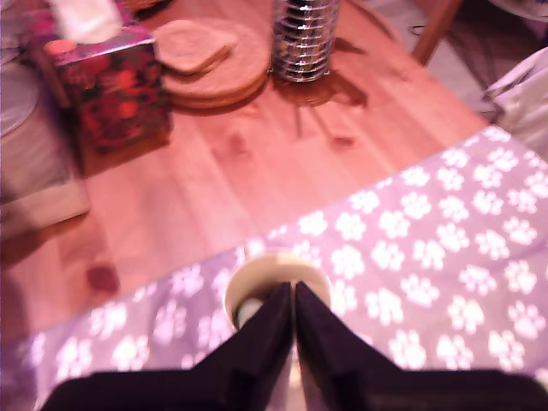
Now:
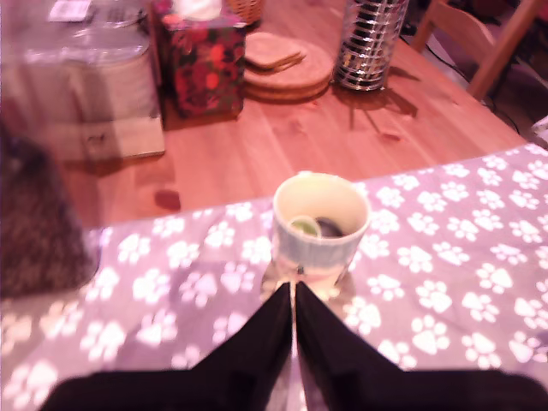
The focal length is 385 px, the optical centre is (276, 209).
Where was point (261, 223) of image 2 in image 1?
[215, 292]
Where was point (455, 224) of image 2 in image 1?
[420, 250]
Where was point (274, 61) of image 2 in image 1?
[199, 63]
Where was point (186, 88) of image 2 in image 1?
[98, 124]
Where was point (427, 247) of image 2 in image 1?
[395, 286]
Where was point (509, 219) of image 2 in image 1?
[475, 232]
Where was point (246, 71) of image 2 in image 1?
[167, 81]
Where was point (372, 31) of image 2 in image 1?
[307, 18]
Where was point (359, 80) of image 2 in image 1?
[300, 72]
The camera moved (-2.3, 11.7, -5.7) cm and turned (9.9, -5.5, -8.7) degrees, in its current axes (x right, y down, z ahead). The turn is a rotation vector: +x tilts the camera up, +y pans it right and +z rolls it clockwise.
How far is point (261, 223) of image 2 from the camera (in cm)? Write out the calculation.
In image 1: (215, 292)
Lens distortion: small
Without the rotation = (215, 292) rotated by (-9.9, 5.5, 8.7) degrees = (233, 355)
Shift in y = 355 − 223 = 132 px
Pixels from centre = 355 − 209 = 146 px
Depth = (focal length × move down − pixels from centre × move ahead) / shift = (385 × 11.7 − 146 × (-5.7)) / 132 = (4504.5 − (-832.2)) / 132 = 5336.7 / 132 = 40.4 cm
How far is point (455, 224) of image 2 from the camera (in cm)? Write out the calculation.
In image 1: (420, 250)
Lens distortion: small
Without the rotation = (420, 250) rotated by (-9.9, 5.5, 8.7) degrees = (457, 349)
Shift in y = 349 − 224 = 125 px
Pixels from centre = 349 − 209 = 140 px
Depth = (focal length × move down − pixels from centre × move ahead) / shift = (385 × 11.7 − 140 × (-5.7)) / 125 = (4504.5 − (-798)) / 125 = 5302.5 / 125 = 42.4 cm
